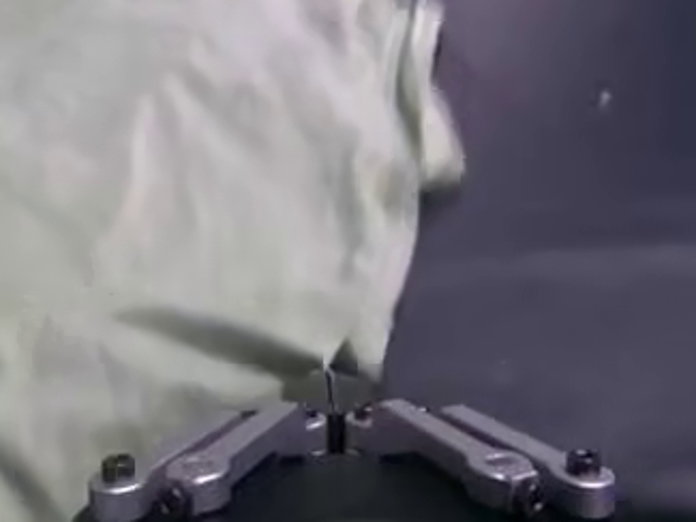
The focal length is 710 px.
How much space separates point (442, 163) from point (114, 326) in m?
0.204

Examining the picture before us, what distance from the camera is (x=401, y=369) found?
0.316 metres

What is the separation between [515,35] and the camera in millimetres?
536

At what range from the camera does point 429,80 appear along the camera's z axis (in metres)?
0.478

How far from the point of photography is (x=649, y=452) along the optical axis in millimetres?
290

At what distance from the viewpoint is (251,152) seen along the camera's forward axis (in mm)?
417

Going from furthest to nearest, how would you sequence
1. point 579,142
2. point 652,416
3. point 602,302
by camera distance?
point 579,142, point 602,302, point 652,416

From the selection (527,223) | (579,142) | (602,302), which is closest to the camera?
(602,302)

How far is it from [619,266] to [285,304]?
168 millimetres

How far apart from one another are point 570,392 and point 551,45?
307 millimetres

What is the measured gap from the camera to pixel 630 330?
33.3 cm

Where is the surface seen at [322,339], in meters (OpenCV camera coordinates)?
(-0.012, 0.035, 0.322)

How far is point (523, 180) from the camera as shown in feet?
1.349

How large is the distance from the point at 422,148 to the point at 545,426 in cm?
18.3

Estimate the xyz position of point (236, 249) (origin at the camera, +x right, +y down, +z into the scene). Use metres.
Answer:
(-0.058, -0.006, 0.362)

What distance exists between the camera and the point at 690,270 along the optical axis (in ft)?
1.180

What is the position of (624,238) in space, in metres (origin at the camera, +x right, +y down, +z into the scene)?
(0.142, -0.012, 0.376)

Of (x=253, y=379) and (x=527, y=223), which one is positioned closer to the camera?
(x=253, y=379)

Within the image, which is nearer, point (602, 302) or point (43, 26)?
point (602, 302)

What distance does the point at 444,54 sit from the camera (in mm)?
516

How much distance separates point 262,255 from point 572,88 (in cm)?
25.6

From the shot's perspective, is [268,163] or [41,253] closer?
[41,253]

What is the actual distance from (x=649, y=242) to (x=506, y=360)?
11.4cm
